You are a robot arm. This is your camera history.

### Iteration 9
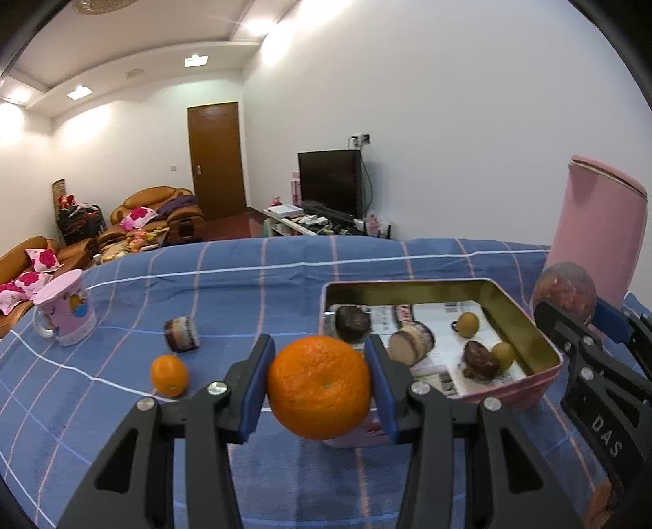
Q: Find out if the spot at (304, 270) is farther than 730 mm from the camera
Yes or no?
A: no
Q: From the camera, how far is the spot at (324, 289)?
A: 242 mm
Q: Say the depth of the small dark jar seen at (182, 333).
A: 221 mm

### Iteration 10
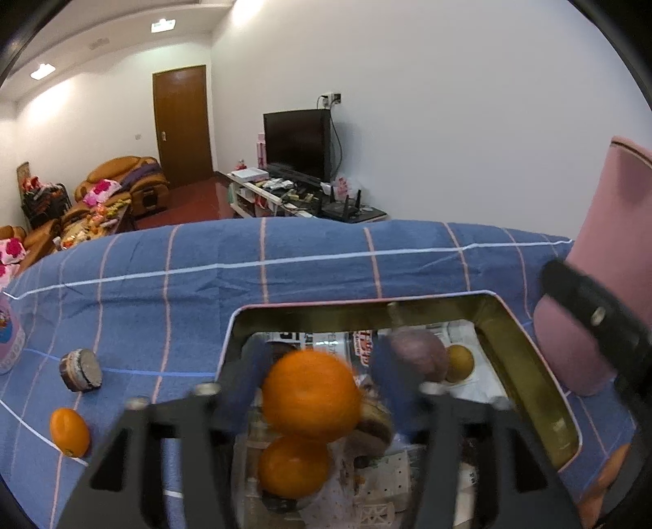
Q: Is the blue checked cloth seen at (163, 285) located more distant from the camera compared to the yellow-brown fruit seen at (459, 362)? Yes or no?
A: yes

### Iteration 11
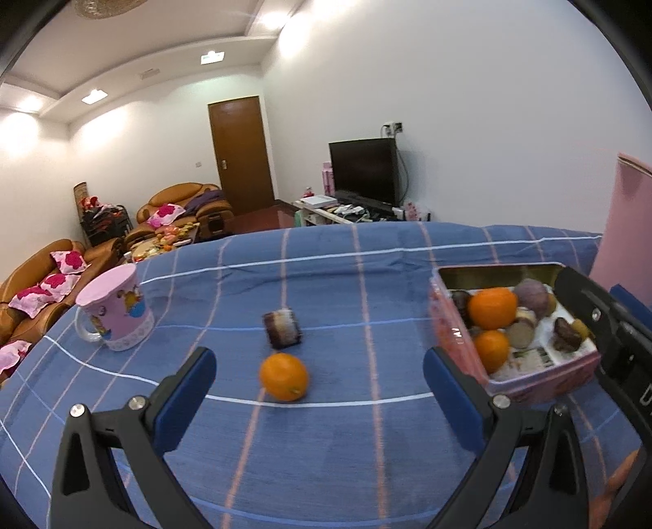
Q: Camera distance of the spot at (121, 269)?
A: 262 mm

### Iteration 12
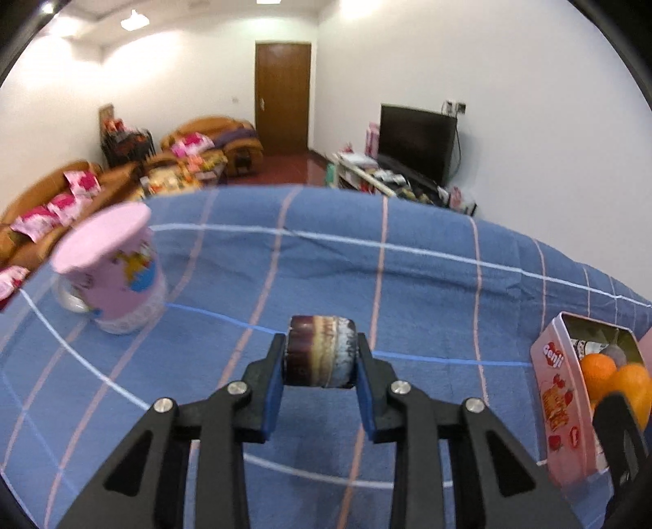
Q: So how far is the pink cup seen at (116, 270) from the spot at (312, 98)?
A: 4421 mm
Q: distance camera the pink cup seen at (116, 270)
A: 145 mm

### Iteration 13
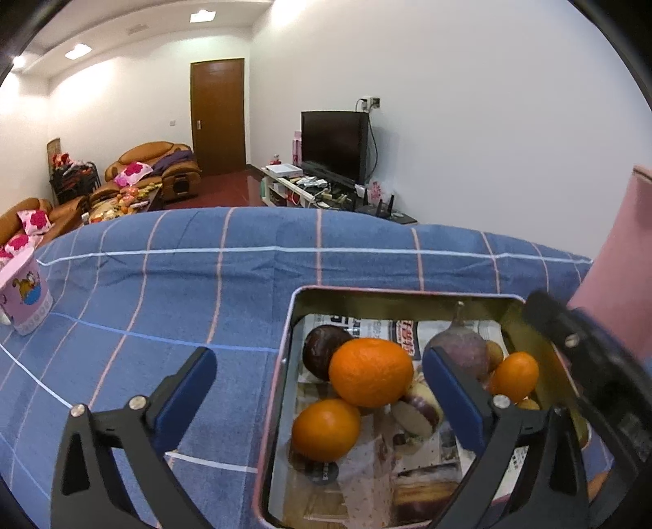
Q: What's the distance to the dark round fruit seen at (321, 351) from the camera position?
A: 151 mm
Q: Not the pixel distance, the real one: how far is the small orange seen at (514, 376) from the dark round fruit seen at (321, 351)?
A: 145 mm

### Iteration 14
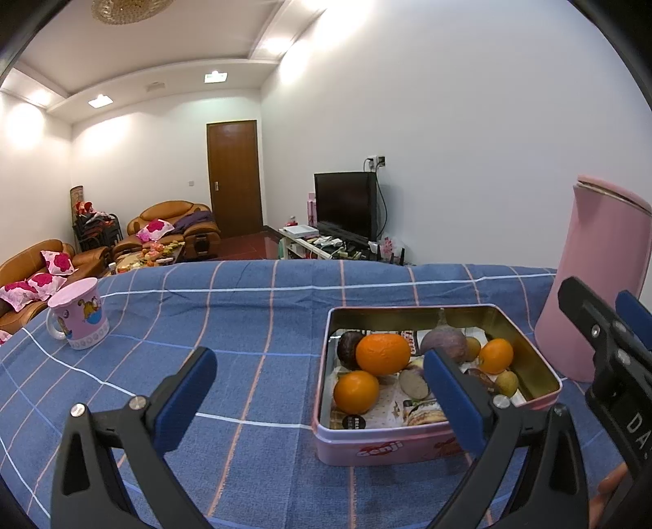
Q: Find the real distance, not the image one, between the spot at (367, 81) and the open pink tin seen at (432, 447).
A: 1992 mm
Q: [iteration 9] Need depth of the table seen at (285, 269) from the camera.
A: 300 mm
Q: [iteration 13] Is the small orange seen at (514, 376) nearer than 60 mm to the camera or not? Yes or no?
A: no
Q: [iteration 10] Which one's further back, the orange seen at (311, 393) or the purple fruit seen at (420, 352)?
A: the purple fruit
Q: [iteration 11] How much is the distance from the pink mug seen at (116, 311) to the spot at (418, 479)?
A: 333 mm
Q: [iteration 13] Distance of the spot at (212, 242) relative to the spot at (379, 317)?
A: 165 mm
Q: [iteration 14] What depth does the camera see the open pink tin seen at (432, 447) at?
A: 126 mm
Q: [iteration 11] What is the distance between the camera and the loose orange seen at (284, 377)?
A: 169 mm
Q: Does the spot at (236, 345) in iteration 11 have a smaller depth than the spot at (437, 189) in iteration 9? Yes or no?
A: yes
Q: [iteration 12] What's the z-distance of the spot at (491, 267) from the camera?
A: 193 mm
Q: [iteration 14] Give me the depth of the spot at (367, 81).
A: 1360 mm
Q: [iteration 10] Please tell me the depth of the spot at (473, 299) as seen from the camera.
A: 172 mm
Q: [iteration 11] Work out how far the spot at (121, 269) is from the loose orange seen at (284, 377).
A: 273 mm
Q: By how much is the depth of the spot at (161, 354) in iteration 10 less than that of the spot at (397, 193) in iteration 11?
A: 1275 mm
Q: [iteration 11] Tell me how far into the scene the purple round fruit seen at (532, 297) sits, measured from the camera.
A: 177 mm
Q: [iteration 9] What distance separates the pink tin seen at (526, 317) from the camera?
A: 176 mm
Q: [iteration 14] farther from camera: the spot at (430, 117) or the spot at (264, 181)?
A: the spot at (264, 181)
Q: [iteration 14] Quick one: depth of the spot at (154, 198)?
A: 3361 mm
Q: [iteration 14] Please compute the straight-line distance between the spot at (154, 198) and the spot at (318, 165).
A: 2942 mm
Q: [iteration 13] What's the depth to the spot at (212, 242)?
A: 220 mm
